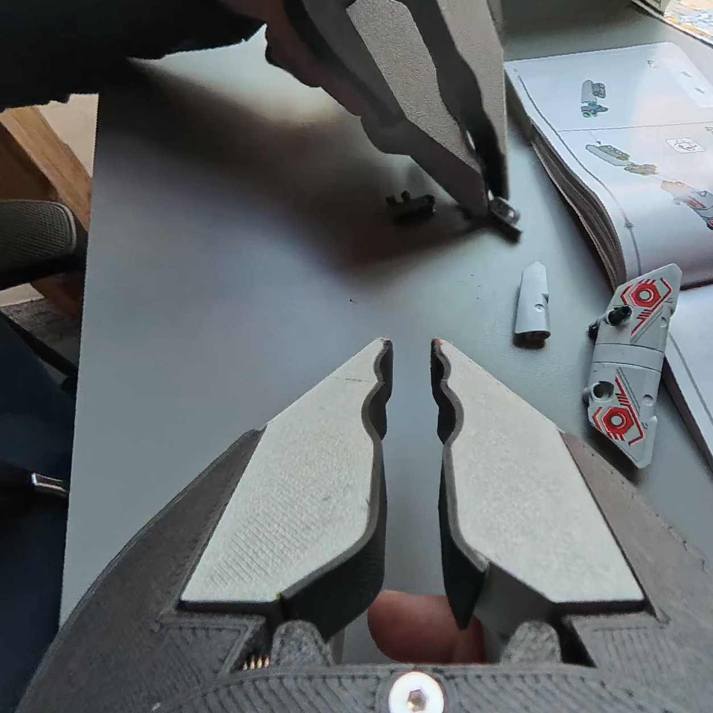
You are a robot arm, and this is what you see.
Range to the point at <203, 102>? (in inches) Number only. 12
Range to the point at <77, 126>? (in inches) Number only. 63
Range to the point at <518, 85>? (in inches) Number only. 11
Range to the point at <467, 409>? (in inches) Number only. 4
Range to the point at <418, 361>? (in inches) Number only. 8
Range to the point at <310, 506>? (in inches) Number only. 3
